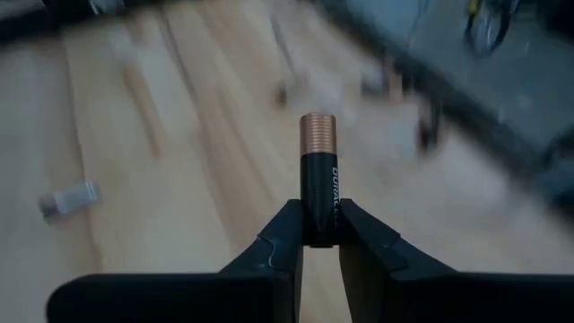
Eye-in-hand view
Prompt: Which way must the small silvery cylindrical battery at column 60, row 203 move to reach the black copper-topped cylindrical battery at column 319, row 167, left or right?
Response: right

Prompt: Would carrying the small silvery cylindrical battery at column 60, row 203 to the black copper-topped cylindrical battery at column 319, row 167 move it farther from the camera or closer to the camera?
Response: closer

